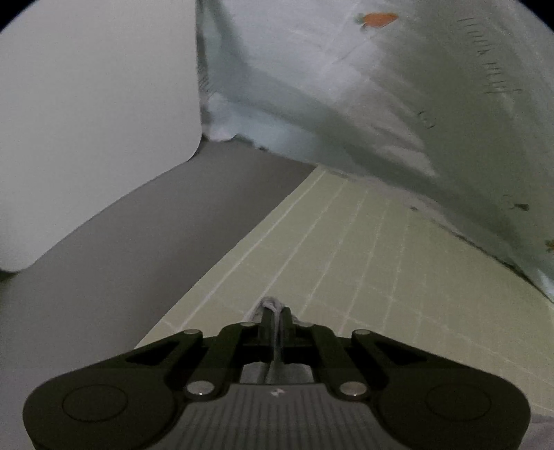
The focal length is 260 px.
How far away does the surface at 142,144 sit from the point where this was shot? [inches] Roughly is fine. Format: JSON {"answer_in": 12}
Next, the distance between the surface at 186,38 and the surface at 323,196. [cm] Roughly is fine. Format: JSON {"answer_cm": 32}
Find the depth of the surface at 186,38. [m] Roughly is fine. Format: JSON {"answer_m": 0.26}
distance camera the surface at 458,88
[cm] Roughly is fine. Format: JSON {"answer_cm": 24}
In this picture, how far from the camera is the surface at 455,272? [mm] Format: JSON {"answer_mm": 292}
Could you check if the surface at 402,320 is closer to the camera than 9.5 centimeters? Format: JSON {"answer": false}
